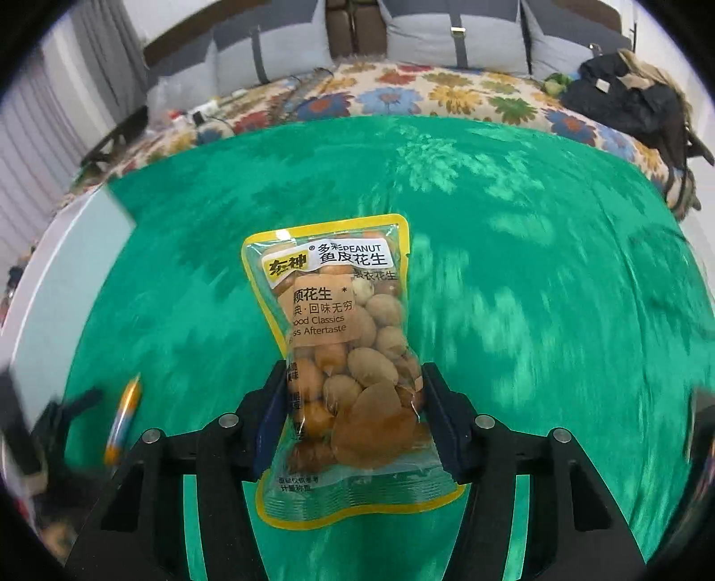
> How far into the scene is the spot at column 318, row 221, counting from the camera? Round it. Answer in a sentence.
Relative to the camera, the spot at column 318, row 221 sits at a depth of 25cm.
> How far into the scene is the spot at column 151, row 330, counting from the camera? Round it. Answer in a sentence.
Relative to the camera, the spot at column 151, row 330 sits at a depth of 22cm.
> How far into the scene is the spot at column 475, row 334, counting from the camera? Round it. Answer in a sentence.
Relative to the camera, the spot at column 475, row 334 sits at a depth of 17cm.
